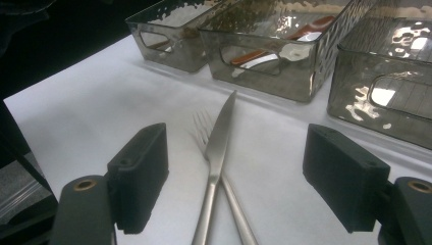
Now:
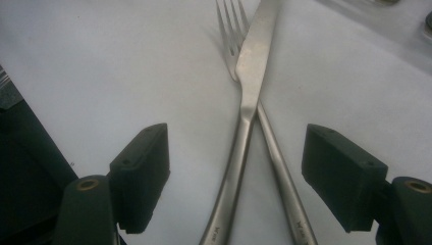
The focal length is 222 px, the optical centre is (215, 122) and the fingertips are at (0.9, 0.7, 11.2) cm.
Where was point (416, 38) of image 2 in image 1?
[325, 121]
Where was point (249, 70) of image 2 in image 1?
[214, 151]
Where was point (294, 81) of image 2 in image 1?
[248, 155]
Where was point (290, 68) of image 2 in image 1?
[245, 148]
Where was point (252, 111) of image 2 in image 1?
[217, 178]
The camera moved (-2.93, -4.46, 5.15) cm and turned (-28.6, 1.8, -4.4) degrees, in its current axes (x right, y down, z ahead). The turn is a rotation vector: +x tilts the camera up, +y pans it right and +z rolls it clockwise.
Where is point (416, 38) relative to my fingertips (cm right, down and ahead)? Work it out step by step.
In image 1: (325, 121)
Lens distortion: small
Corrected for the turn = (325, 121) rotated by (28.6, -1.8, 4.4) degrees = (334, 11)
Parallax in x = 334 − 416 = -82 px
Pixels from centre = 334 − 215 = 119 px
Depth = (focal length × move right − pixels from centre × move ahead) ÷ parallax = (222 × (-2.93) − 119 × 5.15) ÷ (-82) = (-650.46 − 612.85) ÷ (-82) = -1263.31 ÷ (-82) = 15.4 cm
Right of the camera = (x − centre x) × depth ÷ focal length = (416 − 215) × 15.4 ÷ 222 = 13.9 cm
Down from the camera = (y − centre y) × depth ÷ focal length = (38 − 122) × 15.4 ÷ 222 = -5.8 cm
Offset = (right, down, depth) − fingertips = (13.9, -5.8, 15.4) − (0.9, 0.7, 11.2) = (13.0, -6.5, 4.2) cm
Between the fingers? no
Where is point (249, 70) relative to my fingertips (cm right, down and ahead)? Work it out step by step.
In image 1: (214, 151)
Lens distortion: small
Corrected for the turn = (214, 151) rotated by (28.6, -1.8, 4.4) degrees = (209, 36)
Parallax in x = 209 − 249 = -40 px
Pixels from centre = 209 − 215 = -6 px
Depth = (focal length × move right − pixels from centre × move ahead) ÷ parallax = (222 × (-2.93) − (-6) × 5.15) ÷ (-40) = (-650.46 − (-30.9)) ÷ (-40) = -619.56 ÷ (-40) = 15.5 cm
Right of the camera = (x − centre x) × depth ÷ focal length = (249 − 215) × 15.5 ÷ 222 = 2.4 cm
Down from the camera = (y − centre y) × depth ÷ focal length = (70 − 122) × 15.5 ÷ 222 = -3.6 cm
Offset = (right, down, depth) − fingertips = (2.4, -3.6, 15.5) − (0.9, 0.7, 11.2) = (1.5, -4.3, 4.3) cm
Between the fingers? no
